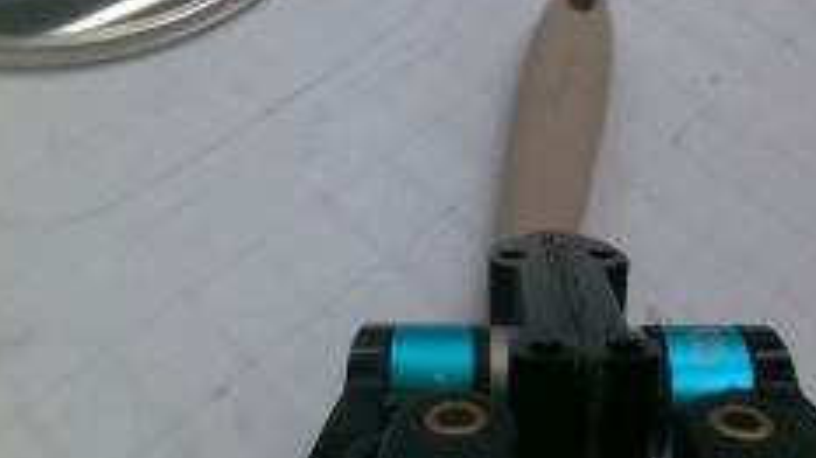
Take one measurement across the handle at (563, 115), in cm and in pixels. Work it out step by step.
True span ≈ 2.5 cm
Edge pixels: (511, 106), (604, 123)
Span in the image = √((604 - 511)² + (123 - 106)²) = 95 px
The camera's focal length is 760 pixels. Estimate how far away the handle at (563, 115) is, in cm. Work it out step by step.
Depth = focal length · true span / span in the image = 760 · 2.5 / 95 = 20.0 cm
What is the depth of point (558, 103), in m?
0.196
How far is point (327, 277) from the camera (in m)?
0.175
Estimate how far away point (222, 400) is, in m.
0.158
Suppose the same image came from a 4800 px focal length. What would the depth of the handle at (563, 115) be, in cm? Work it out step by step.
Depth = focal length · true span / span in the image = 4800 · 2.5 / 95 = 126.3 cm
